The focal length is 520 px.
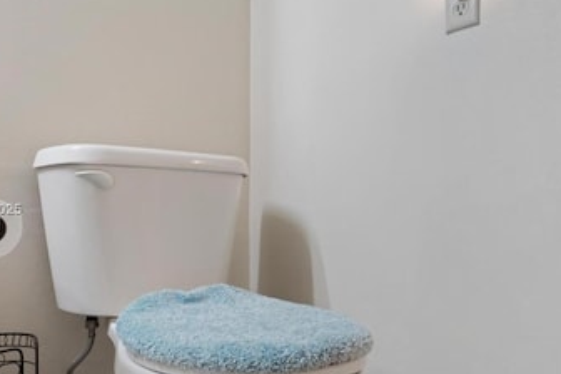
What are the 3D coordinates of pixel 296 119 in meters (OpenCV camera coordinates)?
(0.05, -0.18, 1.40)

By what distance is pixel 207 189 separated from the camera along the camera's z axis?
120 centimetres

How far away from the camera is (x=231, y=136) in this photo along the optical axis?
60.4 inches

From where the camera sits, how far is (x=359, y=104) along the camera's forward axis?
1.20 meters

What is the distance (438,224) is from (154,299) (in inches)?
21.5

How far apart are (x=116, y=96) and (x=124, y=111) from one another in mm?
40

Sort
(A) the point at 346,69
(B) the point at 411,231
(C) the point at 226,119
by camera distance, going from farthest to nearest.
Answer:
1. (C) the point at 226,119
2. (A) the point at 346,69
3. (B) the point at 411,231

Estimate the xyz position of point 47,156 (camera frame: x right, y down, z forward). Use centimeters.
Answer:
(-47, -6, 113)

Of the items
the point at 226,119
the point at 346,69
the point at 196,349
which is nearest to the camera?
the point at 196,349

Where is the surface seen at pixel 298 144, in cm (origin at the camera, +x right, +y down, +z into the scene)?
(5, -11, 139)

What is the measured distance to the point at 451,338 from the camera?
95cm

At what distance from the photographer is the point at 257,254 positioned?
1531 mm

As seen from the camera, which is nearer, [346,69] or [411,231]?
[411,231]

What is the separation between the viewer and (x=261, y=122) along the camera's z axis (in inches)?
60.4

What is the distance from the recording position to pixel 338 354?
0.68m

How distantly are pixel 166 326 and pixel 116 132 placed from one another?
0.70 meters

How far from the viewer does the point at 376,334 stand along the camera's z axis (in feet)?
3.67

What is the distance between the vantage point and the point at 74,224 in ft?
3.66

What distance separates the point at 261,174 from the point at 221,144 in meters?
0.14

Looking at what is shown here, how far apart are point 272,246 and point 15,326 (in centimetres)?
63

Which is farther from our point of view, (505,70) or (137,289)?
(137,289)

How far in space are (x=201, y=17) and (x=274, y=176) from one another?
1.58 feet

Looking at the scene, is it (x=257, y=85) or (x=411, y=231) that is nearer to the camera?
(x=411, y=231)
